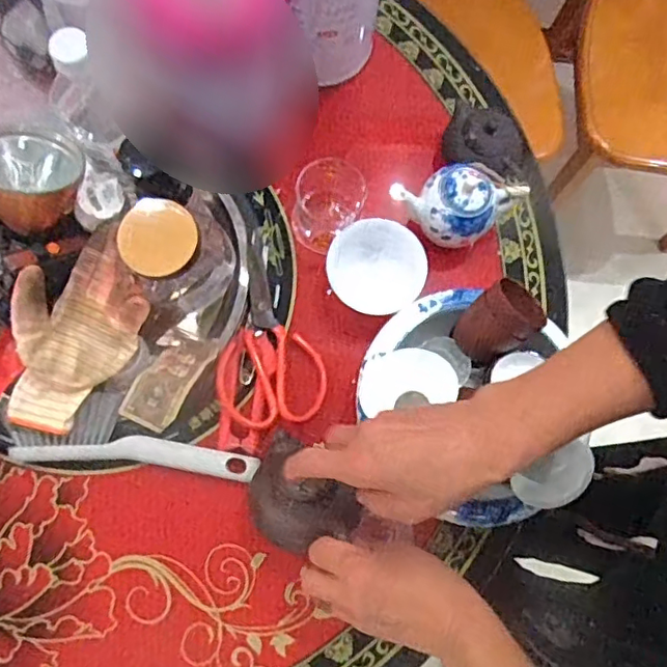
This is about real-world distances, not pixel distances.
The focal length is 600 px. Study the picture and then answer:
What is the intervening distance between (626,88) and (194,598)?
97.3 centimetres

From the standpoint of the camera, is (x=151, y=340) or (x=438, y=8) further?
(x=438, y=8)

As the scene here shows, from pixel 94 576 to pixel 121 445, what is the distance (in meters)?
0.117

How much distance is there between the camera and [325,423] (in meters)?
0.556

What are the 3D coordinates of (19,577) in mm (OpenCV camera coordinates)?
(-276, 214, 530)

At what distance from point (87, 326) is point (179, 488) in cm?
16.8

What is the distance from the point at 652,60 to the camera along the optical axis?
3.231ft

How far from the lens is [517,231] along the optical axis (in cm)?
63.7

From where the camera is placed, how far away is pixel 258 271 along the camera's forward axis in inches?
23.73

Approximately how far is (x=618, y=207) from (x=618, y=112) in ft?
1.178

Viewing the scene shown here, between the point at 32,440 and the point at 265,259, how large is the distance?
0.890ft

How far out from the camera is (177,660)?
0.522 metres

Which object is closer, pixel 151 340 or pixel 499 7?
pixel 151 340

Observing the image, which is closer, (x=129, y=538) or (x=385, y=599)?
(x=385, y=599)

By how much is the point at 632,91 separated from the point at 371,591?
91.6 centimetres

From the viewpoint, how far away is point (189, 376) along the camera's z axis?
56.1 cm

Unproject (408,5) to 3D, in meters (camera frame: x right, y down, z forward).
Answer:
(0.085, -0.371, 0.683)

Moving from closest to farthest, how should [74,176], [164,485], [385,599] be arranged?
1. [385,599]
2. [74,176]
3. [164,485]

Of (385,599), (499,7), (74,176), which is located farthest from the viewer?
(499,7)

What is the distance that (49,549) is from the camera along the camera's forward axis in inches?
21.25

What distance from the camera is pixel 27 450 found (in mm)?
538

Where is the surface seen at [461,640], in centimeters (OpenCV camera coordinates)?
(8.5, 20.5, 40.2)

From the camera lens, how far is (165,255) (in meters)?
0.477
